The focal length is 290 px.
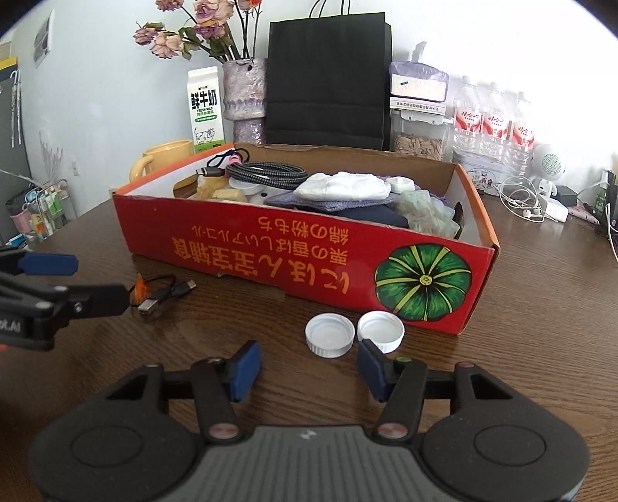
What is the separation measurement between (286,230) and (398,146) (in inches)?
16.30

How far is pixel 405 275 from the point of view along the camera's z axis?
0.543 ft

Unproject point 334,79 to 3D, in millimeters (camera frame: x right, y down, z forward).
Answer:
(47, -384, 456)

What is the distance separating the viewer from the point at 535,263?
0.255 metres

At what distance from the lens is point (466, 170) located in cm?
43.4

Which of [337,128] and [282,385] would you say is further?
[337,128]

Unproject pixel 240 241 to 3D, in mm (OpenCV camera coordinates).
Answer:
(-48, -26, 197)

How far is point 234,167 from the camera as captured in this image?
275mm

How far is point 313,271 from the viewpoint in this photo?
0.190 m

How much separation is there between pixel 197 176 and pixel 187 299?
0.661 feet

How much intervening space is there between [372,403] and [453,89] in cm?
61.6

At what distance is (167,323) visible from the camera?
0.628 feet

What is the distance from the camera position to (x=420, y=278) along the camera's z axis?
16.2 cm

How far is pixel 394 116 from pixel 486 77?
10.04 inches

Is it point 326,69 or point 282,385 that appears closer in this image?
point 282,385

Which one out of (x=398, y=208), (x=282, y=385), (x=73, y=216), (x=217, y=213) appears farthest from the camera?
(x=73, y=216)

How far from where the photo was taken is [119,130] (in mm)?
861

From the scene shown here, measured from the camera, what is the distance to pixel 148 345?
0.571 ft

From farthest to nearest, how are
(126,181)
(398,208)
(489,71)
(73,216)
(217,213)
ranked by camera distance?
(73,216), (126,181), (489,71), (398,208), (217,213)

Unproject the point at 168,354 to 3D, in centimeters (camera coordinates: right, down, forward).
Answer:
(-9.3, 5.0, 16.9)

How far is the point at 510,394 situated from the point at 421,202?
0.188 metres

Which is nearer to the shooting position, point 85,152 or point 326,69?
point 326,69

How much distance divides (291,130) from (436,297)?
0.519m
